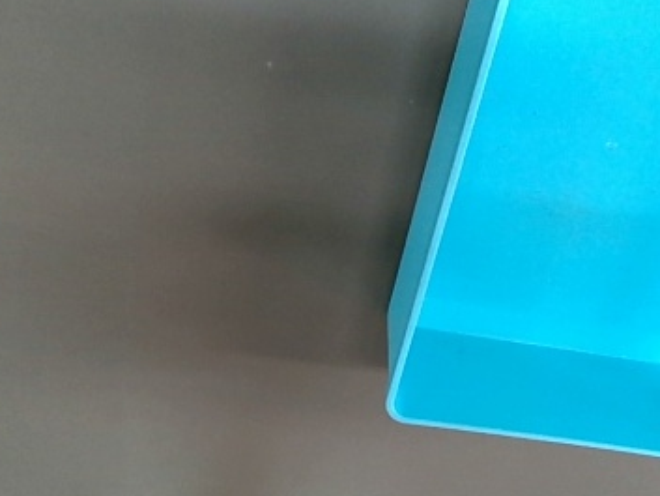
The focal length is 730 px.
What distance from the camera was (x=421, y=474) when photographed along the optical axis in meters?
0.58

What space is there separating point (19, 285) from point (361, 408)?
0.874 feet

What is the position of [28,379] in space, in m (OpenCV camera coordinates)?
(-0.228, 0.099, 0.532)

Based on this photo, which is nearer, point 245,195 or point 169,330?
point 245,195

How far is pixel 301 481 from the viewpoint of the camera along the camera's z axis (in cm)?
58.4

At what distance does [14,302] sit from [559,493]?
459mm

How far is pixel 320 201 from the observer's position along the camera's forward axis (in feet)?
1.57

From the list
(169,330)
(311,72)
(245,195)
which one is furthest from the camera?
(169,330)

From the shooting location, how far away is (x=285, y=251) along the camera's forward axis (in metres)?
0.49

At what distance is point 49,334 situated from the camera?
51.6 cm

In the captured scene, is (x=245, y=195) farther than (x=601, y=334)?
No

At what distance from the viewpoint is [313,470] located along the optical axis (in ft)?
1.90

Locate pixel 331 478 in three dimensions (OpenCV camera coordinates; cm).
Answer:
(0.1, 18.9, 58.2)

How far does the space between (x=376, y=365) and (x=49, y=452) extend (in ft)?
0.90

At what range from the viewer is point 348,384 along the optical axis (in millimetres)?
542

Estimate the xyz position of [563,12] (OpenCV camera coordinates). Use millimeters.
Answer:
(135, -135, 432)

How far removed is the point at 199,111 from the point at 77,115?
2.97 inches

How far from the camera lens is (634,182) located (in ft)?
1.57

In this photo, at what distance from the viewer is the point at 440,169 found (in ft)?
1.35

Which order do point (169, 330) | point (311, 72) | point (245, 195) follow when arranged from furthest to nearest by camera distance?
point (169, 330) → point (245, 195) → point (311, 72)

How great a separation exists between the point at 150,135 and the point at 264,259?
0.11m

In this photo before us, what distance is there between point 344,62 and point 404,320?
158mm

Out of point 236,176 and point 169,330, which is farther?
point 169,330
